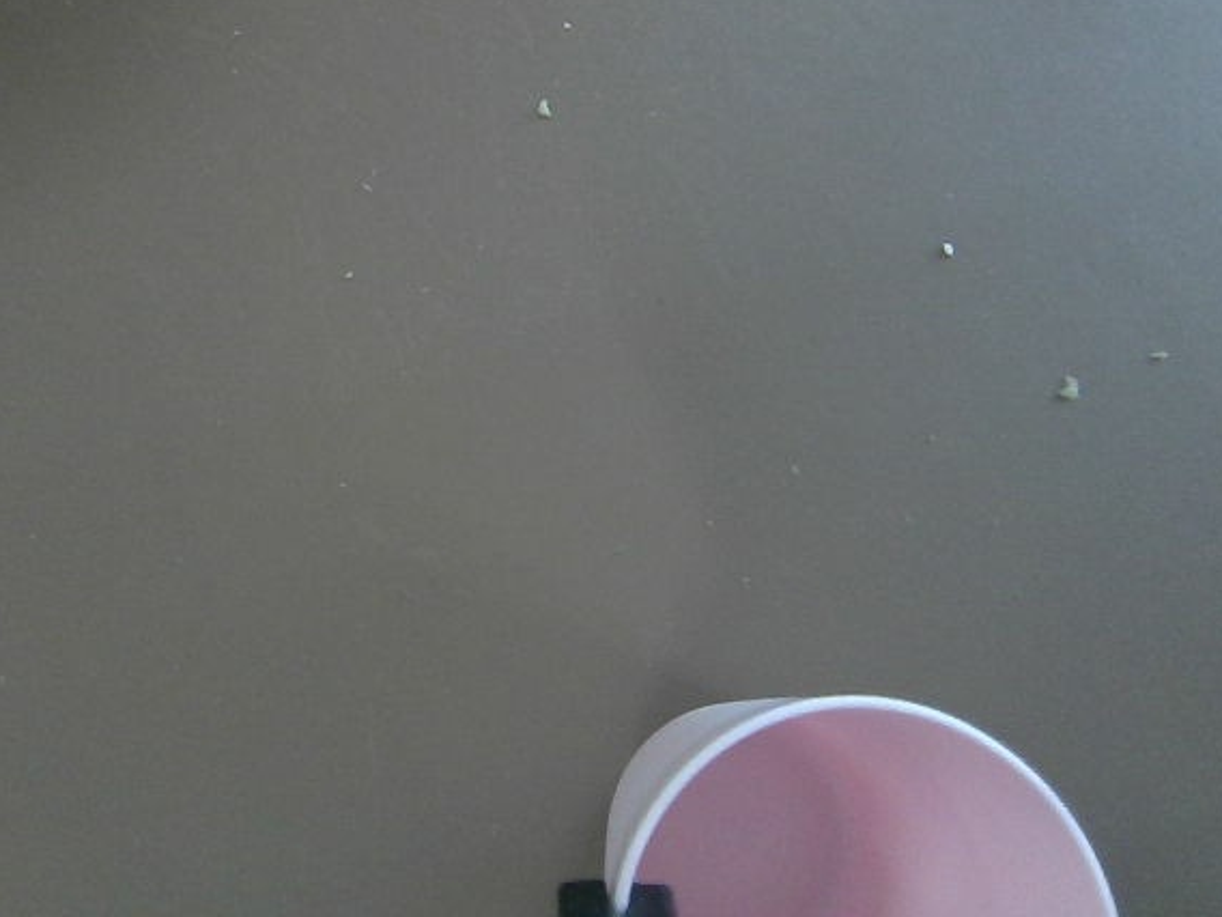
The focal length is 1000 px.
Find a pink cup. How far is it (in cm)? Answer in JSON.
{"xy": [771, 808], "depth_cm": 22.8}
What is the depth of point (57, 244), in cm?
24.2
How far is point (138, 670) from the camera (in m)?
0.225
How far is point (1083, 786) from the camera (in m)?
0.240
